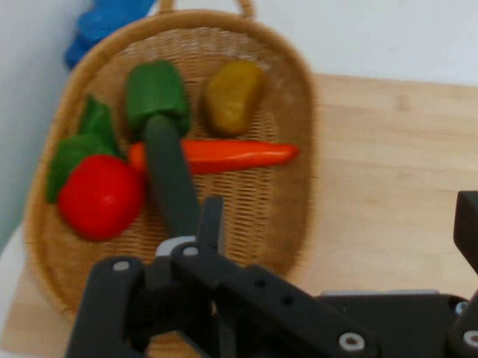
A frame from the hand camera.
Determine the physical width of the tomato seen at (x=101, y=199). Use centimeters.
7.4 centimeters
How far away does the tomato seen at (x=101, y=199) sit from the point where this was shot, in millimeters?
483 millimeters
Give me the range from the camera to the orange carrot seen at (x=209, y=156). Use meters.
0.544 meters
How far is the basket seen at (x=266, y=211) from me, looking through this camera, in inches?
21.3 inches
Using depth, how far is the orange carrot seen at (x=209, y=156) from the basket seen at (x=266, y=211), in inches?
3.2 inches
